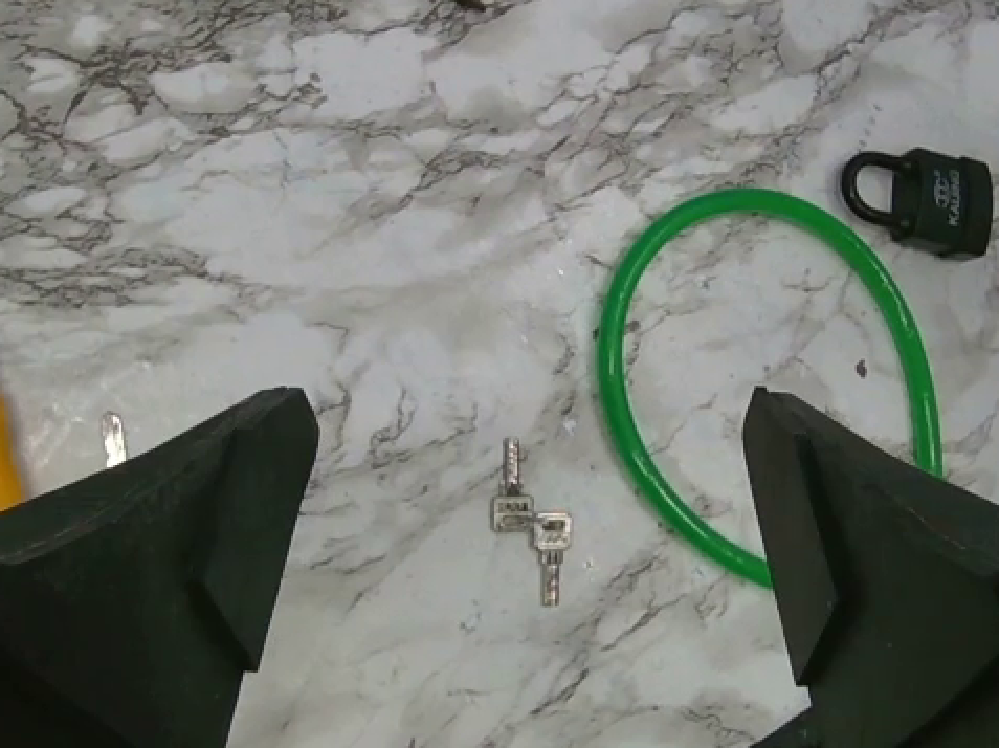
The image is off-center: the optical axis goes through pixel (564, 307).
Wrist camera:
If the camera's axes are x right, y down, z forward, what are the coordinates of the key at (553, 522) relative to the camera, in cm? [-0.5, 9.6, 36.8]
how far away is the small black padlock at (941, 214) from the gripper's fingertips in x, y and z? use cm and camera axes x right, y down, z forward, measuring from the fingertips. [21.4, -7.0, 29.9]
